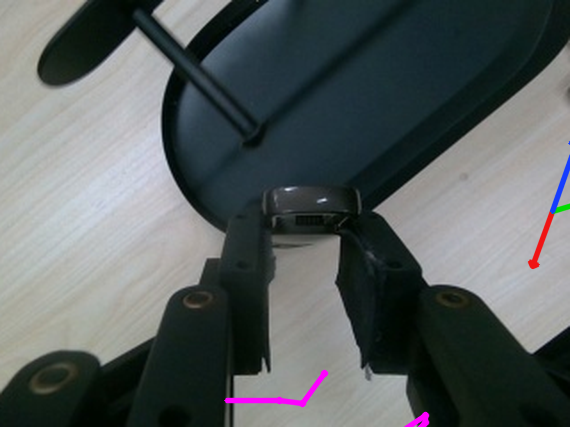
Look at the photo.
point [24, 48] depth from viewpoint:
245 mm
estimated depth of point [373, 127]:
272 mm
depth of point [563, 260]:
303 mm
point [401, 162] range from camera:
278 mm
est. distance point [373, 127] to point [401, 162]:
33 mm
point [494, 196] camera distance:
290 mm
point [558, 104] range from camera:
283 mm
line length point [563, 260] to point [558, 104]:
117 mm
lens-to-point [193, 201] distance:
262 mm
